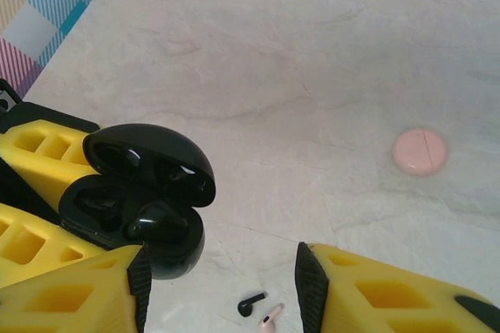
Input: Were the photo reflected across its horizontal midline, where would the round pink puck end up, left or right?
Output: right
Input: An arrow in the image starts at the black earbud at (x=250, y=302) and ends at the round pink puck. Ignoring vertical movement, which way does it point, right or left?
Output: right
Input: Viewed in portrait after an anticlockwise quarter-turn, does the case at (x=138, y=210) lie toward the top or bottom?
Output: bottom
